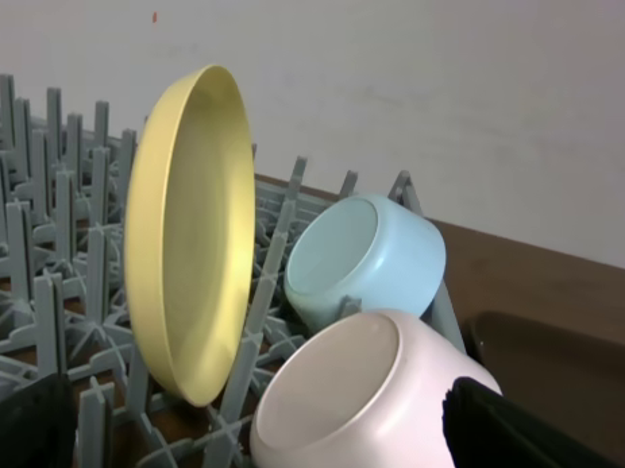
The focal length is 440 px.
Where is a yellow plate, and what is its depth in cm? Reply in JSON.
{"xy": [192, 200], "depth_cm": 26.9}
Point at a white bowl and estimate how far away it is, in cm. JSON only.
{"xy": [347, 420], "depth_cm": 16.9}
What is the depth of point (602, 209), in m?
0.59
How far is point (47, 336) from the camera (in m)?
0.23
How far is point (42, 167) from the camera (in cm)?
40.4
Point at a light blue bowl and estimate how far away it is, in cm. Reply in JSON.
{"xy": [369, 251], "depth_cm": 27.5}
